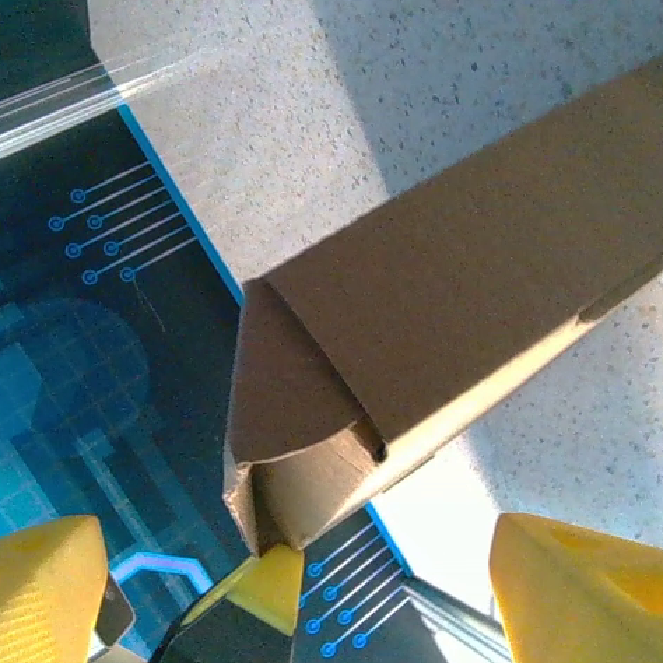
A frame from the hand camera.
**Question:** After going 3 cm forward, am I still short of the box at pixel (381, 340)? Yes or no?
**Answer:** No

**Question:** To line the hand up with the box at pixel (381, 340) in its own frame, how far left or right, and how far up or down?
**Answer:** 1.5 cm to the right and 2.9 cm up

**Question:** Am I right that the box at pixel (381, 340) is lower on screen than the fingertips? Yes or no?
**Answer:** No

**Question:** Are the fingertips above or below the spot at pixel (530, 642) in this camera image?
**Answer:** Above

